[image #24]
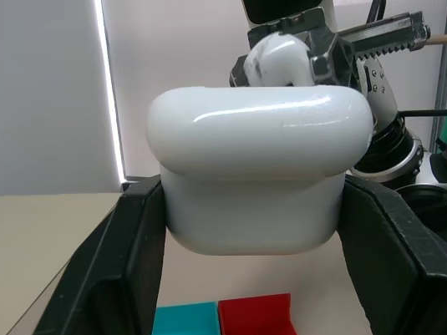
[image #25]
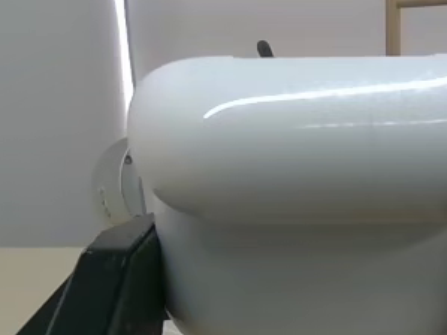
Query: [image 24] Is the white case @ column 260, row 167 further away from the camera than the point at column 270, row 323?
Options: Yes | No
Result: No
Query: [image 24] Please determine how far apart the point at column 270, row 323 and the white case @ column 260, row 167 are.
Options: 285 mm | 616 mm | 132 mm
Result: 285 mm
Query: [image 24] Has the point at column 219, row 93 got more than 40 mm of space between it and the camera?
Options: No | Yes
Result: Yes
